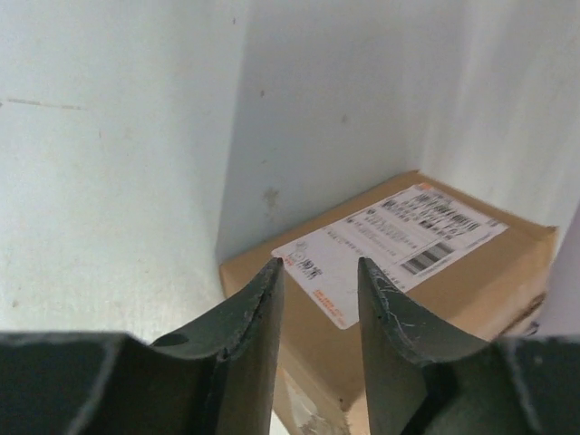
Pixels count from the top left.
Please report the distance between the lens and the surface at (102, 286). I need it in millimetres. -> The surface at (102, 286) sits about 211mm away.
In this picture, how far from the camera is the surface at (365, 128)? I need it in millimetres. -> That's 271mm.
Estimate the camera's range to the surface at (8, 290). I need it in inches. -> The depth is 7.4in.
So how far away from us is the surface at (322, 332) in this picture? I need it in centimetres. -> 18.5cm.
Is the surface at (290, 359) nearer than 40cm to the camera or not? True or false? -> true
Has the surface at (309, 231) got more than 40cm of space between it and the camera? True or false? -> false
